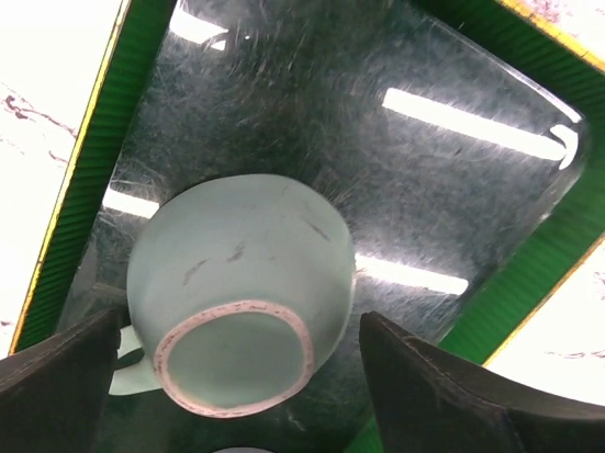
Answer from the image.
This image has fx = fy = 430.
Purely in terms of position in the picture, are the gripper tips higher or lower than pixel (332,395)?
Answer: higher
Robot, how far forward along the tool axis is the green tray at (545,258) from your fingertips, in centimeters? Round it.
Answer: 3 cm
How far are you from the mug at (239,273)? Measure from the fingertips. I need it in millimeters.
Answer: 34 mm
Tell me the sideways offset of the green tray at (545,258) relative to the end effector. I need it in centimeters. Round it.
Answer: right 12 cm
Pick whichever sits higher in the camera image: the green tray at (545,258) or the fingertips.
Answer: the green tray at (545,258)
